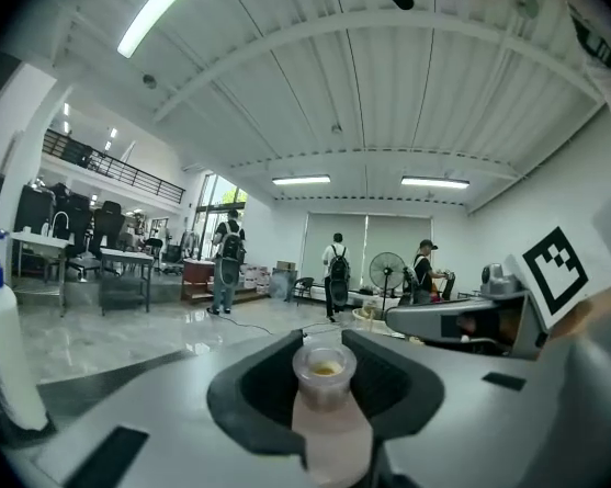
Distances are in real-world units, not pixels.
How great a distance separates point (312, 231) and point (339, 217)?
0.953 metres

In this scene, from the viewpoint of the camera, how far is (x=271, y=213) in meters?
5.530

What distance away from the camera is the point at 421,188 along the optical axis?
10.441ft

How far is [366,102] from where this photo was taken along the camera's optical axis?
1590 millimetres

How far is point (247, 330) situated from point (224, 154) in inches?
133.87

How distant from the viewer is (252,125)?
229.0cm

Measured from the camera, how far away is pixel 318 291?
463.8 centimetres

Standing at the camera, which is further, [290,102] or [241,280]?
[241,280]

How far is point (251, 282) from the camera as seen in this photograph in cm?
459.4

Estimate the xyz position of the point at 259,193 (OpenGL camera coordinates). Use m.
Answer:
(-1.373, 1.489, -4.750)

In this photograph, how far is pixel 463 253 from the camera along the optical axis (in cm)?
327.6

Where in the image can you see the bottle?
(332, 437)

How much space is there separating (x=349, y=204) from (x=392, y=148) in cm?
238.6

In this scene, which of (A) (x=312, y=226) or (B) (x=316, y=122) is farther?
(A) (x=312, y=226)

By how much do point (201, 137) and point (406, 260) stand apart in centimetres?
551.7

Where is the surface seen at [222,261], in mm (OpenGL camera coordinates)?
(-1314, -272, -2487)

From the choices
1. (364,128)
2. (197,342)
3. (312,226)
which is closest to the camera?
(197,342)

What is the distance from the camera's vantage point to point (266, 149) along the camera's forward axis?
9.557 feet
